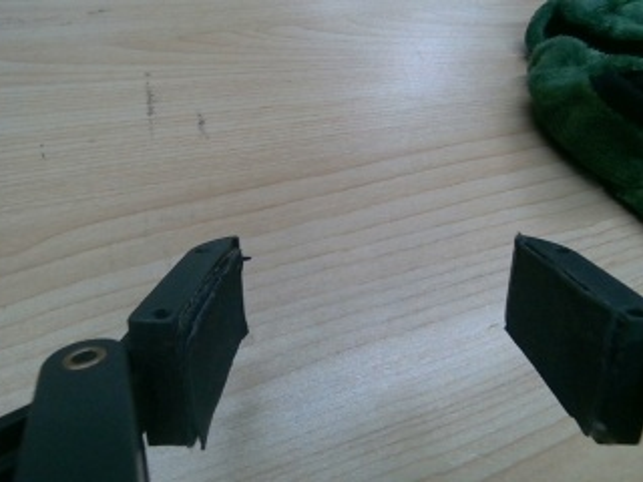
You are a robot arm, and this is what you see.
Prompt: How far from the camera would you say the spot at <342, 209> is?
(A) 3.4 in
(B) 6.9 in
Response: (B)

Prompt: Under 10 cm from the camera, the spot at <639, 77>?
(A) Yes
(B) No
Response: (B)

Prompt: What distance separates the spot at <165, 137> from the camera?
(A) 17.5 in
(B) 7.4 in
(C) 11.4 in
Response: (B)

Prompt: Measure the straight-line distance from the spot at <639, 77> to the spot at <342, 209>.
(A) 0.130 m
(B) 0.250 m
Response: (A)

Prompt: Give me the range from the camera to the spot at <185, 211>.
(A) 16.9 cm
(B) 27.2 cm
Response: (A)

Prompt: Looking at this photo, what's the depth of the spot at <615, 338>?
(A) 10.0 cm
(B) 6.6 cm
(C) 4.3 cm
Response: (B)

